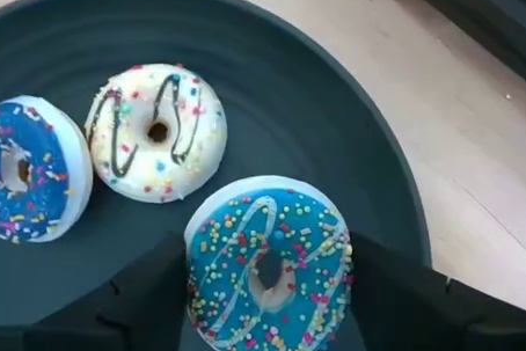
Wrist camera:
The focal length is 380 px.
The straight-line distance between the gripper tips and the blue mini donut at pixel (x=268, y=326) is 1 inch.
